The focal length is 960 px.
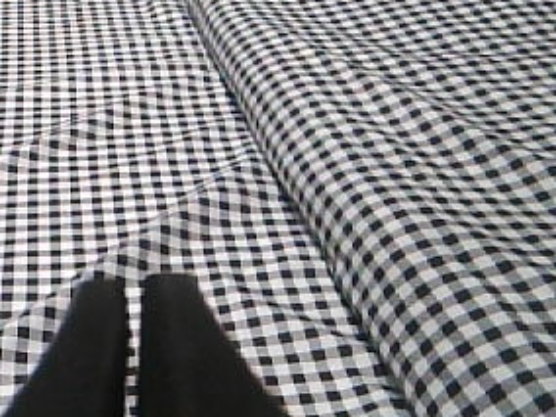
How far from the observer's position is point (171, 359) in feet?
0.316

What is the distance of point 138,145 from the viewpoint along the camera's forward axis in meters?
1.031

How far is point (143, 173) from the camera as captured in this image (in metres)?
0.987

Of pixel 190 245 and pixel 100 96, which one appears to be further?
pixel 100 96

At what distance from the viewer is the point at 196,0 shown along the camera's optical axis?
4.221ft

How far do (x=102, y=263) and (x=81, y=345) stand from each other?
76.4cm

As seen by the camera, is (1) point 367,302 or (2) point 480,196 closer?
(1) point 367,302

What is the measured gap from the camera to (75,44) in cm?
124.9

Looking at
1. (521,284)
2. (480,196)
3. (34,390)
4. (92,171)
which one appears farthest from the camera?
(92,171)

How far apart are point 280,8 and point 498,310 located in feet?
1.948

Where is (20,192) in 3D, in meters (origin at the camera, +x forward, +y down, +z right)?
(0.949, -0.014, -0.255)

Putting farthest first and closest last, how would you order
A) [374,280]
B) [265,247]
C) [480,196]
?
[265,247] > [480,196] > [374,280]

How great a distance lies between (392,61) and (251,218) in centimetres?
26.2

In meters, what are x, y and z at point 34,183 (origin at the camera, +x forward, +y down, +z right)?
(0.963, -0.024, -0.245)

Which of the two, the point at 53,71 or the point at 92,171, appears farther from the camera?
the point at 53,71

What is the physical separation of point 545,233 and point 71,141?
0.496 metres

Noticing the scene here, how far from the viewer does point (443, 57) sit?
1.070 metres

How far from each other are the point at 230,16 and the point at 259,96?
191 mm

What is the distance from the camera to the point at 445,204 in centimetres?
82.3

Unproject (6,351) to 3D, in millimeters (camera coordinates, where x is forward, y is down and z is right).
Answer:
(759, 114, -213)

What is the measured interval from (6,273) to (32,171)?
0.167m

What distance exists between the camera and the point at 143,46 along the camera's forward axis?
124.9 cm

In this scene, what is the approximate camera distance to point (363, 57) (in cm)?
107.5
